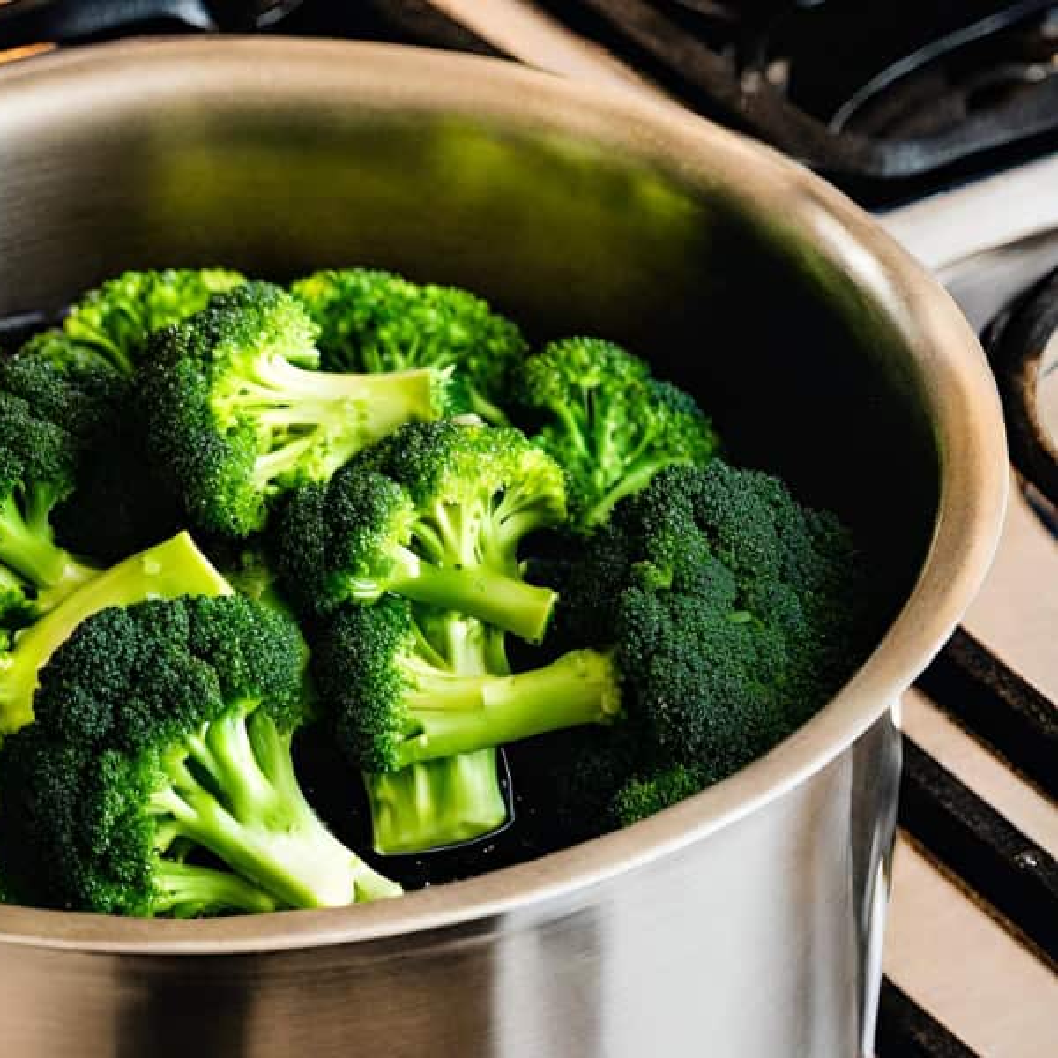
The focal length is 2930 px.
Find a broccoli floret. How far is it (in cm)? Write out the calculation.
Pixel: (178, 766)
Endpoints: (73, 635), (291, 903)
Apparent size = √((291 - 73)² + (903 - 635)²) = 345 px
Actual size ≈ 5.9 cm
Depth = focal length · actual size / apparent size = 2930 · 5.9 / 345 = 50.1 cm
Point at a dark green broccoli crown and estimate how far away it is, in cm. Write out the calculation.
Pixel: (727, 610)
Endpoints: (702, 466), (748, 759)
Apparent size = √((748 - 702)² + (759 - 466)²) = 297 px
Actual size ≈ 5.4 cm
Depth = focal length · actual size / apparent size = 2930 · 5.4 / 297 = 53.3 cm
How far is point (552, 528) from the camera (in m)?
0.573
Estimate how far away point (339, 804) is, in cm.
54.2
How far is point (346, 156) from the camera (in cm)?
62.7
